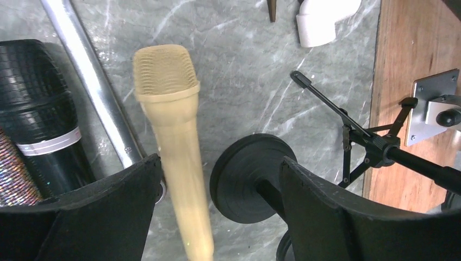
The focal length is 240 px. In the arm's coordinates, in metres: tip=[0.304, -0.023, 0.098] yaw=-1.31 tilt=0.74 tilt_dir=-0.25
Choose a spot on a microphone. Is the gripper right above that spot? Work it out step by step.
Microphone: at (156, 98)
Where the gripper would land: (199, 139)
Error right in the image ≈ -0.033 m
Error up in the image ≈ 0.036 m
Image right, in the arm's axes = (cos(yaw), sin(yaw)) = (cos(-1.31), sin(-1.31)) = (0.258, -0.966)
Image up, in the arm's axes = (-sin(yaw), cos(yaw)) = (0.966, 0.258)
Move = error right · image right + error up · image up = -0.033 · (0.258, -0.966) + 0.036 · (0.966, 0.258) = (0.026, 0.041) m
Goal = tip + move = (0.304, -0.023) + (0.026, 0.041) = (0.330, 0.018) m
Length of the move = √(0.026² + 0.041²) = 0.049 m
Lined up (within 0.02 m)? 0.049 ≥ 0.02, so no
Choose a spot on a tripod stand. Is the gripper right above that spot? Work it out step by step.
Tripod stand: at (385, 153)
Where the gripper would land: (199, 139)
Error right in the image ≈ 0.188 m
Error up in the image ≈ -0.026 m
Image right, in the arm's axes = (cos(yaw), sin(yaw)) = (cos(-1.31), sin(-1.31)) = (0.258, -0.966)
Image up, in the arm's axes = (-sin(yaw), cos(yaw)) = (0.966, 0.258)
Move = error right · image right + error up · image up = 0.188 · (0.258, -0.966) + (-0.026) · (0.966, 0.258) = (0.023, -0.188) m
Goal = tip + move = (0.304, -0.023) + (0.023, -0.188) = (0.327, -0.211) m
Length of the move = √(0.023² + (-0.188)²) = 0.189 m
Lined up (within 0.02 m)? 0.189 ≥ 0.02, so no
